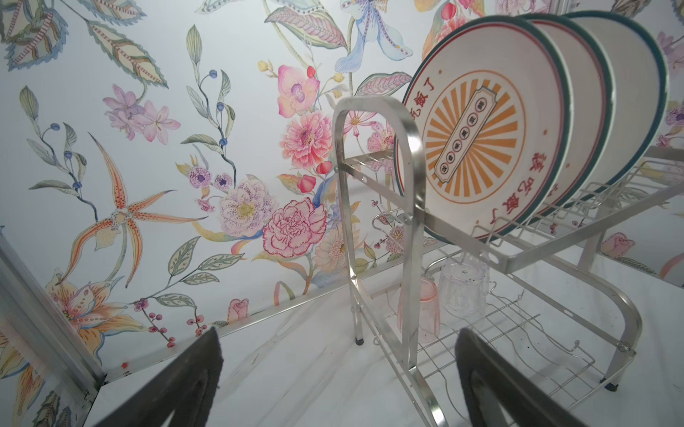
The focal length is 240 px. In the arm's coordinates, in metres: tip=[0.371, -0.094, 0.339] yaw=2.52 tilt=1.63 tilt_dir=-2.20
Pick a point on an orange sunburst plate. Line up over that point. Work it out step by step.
Orange sunburst plate: at (477, 136)
Going straight down, the gripper lands: below the image
Gap right in the image ~ 0.144 m
Gap up in the image ~ 0.176 m
Image right, in the arm's axes = (cos(yaw), sin(yaw)) = (cos(2.52), sin(2.52)) = (-0.813, 0.582)
Image up, in the arm's axes = (-sin(yaw), cos(yaw)) = (-0.582, -0.813)
Move = gap right * image right + gap up * image up = 0.144 * (-0.813, 0.582) + 0.176 * (-0.582, -0.813) = (-0.220, -0.059) m
Goal = tip + move = (0.371, -0.094) + (-0.220, -0.059) = (0.151, -0.153) m
Length of the move = sqrt((-0.220)**2 + (-0.059)**2) = 0.228 m
Already lined up (within 0.02 m)? 0.228 >= 0.02, so no
